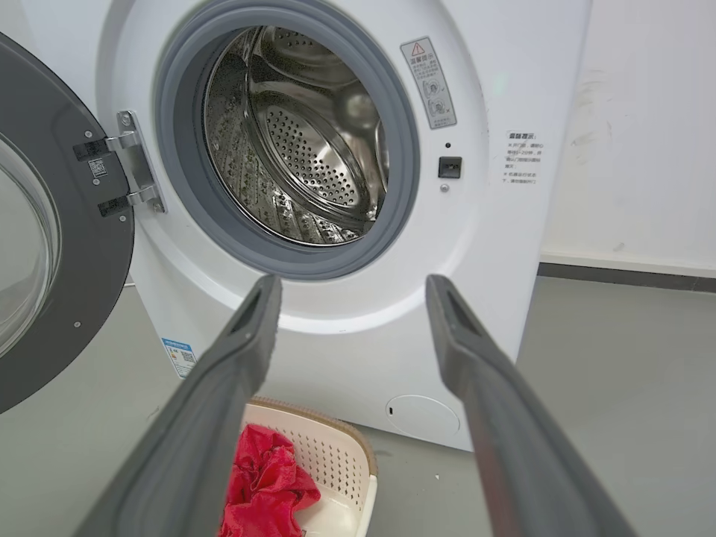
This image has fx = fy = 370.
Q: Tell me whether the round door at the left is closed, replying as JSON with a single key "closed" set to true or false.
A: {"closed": false}
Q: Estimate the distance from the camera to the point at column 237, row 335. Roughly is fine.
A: 9 cm.
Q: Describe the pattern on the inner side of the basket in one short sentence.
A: It has rows of small round holes.
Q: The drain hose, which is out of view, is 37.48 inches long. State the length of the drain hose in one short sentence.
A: The drain hose is 37.48 inches long.
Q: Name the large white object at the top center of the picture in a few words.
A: A front-loading washing machine
